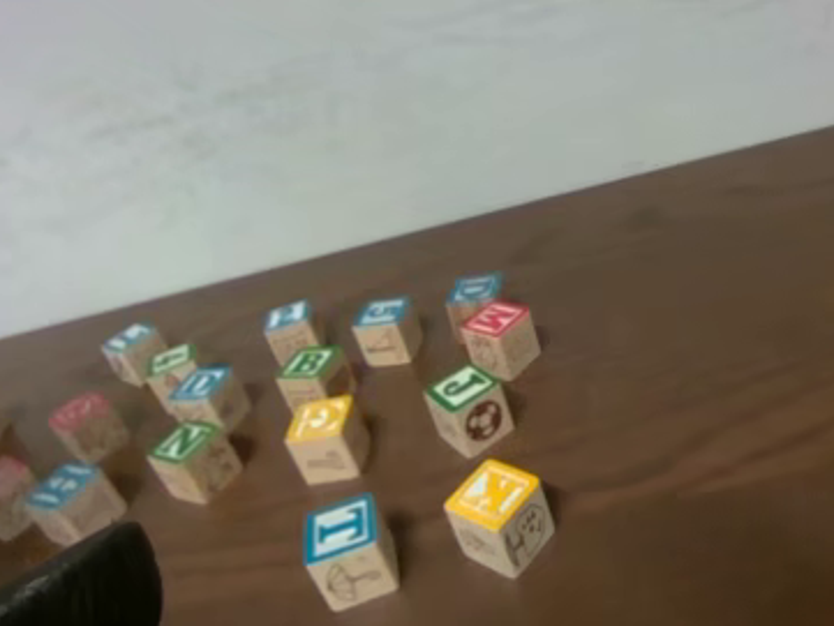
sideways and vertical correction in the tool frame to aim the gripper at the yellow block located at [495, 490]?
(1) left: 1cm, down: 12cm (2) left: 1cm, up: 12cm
(1) left: 1cm, down: 12cm
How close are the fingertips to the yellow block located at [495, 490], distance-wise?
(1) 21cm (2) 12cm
(1) 21cm
